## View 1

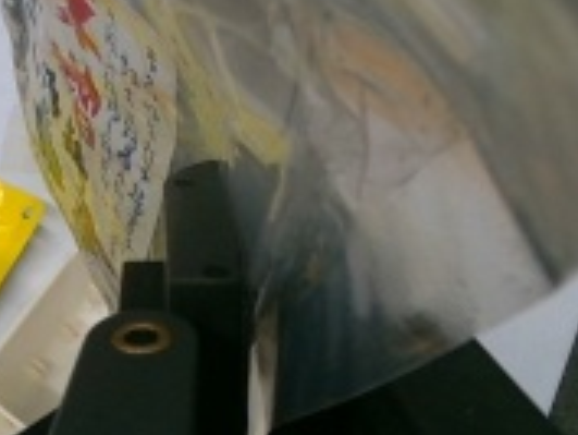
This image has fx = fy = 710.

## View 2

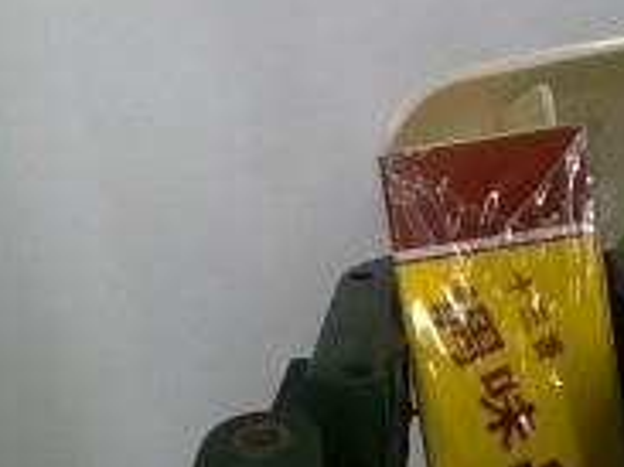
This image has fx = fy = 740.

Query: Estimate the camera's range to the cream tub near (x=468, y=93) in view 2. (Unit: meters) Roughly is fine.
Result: roughly 0.16 m
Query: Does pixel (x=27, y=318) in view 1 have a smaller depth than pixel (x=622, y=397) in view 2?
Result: nope
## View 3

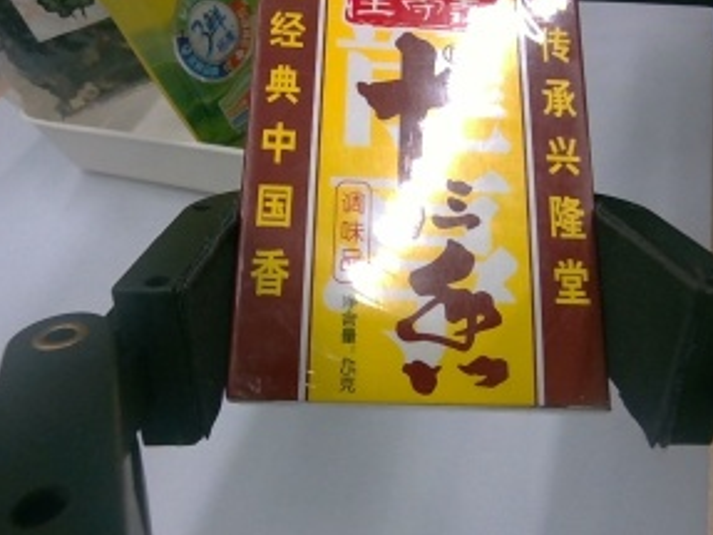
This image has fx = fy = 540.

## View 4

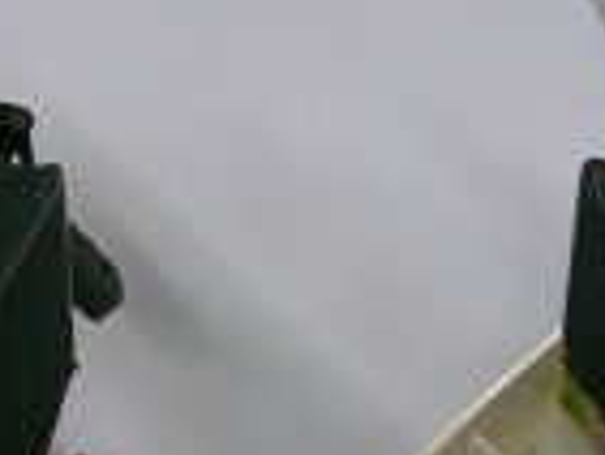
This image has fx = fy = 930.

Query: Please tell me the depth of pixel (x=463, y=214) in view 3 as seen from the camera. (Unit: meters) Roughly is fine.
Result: roughly 0.08 m
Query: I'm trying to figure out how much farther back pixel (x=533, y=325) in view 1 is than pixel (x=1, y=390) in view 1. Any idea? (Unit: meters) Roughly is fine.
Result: roughly 0.10 m
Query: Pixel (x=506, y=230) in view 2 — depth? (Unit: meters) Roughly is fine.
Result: roughly 0.09 m
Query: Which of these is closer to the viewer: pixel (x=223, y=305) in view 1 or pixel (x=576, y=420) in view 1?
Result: pixel (x=223, y=305) in view 1
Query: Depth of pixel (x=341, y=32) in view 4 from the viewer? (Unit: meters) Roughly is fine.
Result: roughly 0.48 m
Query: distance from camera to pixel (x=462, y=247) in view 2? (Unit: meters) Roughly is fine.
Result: roughly 0.09 m
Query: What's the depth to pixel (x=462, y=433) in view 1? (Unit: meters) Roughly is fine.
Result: roughly 0.06 m
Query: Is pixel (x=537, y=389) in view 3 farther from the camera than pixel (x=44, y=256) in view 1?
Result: nope
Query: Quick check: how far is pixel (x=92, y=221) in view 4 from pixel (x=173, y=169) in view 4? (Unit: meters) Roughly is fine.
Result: roughly 0.04 m
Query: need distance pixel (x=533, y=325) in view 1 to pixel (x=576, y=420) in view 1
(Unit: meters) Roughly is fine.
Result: roughly 0.79 m
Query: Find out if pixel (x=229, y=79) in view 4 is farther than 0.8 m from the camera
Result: nope
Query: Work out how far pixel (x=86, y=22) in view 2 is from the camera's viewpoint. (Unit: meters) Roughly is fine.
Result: roughly 0.21 m
